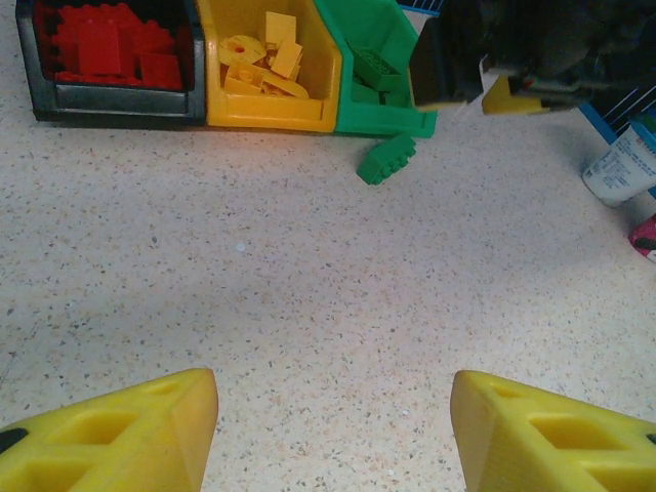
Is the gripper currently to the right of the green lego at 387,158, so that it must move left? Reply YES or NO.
NO

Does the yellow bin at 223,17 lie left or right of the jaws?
Going by the photo, left.

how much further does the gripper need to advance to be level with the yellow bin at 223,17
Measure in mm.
That'd be 410 mm.

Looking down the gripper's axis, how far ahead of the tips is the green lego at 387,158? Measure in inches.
12.4 in ahead.

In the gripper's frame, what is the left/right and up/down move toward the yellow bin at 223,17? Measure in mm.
It's 118 mm left and 97 mm up in the gripper's frame.

